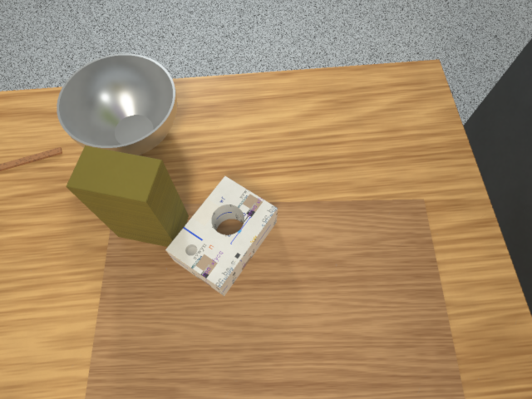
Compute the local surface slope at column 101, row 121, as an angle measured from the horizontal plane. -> 41 degrees
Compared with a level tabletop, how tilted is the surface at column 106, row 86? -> 61 degrees
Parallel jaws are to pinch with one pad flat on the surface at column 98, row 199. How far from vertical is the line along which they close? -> 90 degrees
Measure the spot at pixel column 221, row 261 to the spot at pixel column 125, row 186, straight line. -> 0.140 m
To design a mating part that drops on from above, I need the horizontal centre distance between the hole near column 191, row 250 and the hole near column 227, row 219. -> 0.056 m
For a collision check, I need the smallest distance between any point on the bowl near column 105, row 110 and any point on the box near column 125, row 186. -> 0.044 m
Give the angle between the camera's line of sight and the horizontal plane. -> 66 degrees
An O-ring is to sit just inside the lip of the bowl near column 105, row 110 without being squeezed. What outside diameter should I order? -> 0.147 m
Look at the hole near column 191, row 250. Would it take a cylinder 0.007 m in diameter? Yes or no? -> Yes
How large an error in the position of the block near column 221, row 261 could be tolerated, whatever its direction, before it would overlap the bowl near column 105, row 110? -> 0.101 m
